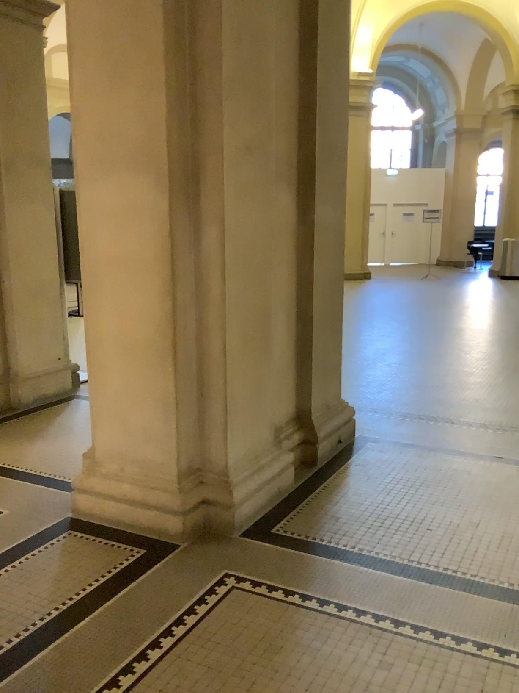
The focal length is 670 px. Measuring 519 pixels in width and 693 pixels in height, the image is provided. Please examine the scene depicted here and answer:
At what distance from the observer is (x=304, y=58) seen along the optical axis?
3.98m

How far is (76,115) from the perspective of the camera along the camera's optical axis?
10.7 ft

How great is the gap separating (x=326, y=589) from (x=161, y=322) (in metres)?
1.44

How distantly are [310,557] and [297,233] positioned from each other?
6.58 feet

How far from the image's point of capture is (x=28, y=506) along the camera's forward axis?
3.67 metres

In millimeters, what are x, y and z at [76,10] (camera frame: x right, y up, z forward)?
(-843, 1541, 3148)

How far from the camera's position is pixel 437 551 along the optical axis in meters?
3.14

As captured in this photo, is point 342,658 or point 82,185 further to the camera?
point 82,185

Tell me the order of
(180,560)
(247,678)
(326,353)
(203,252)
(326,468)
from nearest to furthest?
(247,678)
(180,560)
(203,252)
(326,468)
(326,353)

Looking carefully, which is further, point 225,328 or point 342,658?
point 225,328

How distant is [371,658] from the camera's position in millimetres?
2372

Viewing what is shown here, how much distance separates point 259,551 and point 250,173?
1.88 meters

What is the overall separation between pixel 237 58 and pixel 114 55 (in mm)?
570

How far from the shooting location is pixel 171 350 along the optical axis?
10.9 ft

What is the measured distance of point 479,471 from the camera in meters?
4.11

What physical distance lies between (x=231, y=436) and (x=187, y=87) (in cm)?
171

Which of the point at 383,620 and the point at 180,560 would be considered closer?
the point at 383,620

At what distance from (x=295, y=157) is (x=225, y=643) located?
2.75 m

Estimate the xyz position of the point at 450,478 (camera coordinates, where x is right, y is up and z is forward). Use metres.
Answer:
(1.15, -0.79, 4.02)

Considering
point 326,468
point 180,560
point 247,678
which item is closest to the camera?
point 247,678

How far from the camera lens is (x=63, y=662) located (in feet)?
7.81

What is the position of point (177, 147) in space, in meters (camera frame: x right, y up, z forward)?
(-0.38, 0.93, 3.20)

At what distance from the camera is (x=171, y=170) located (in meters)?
3.19
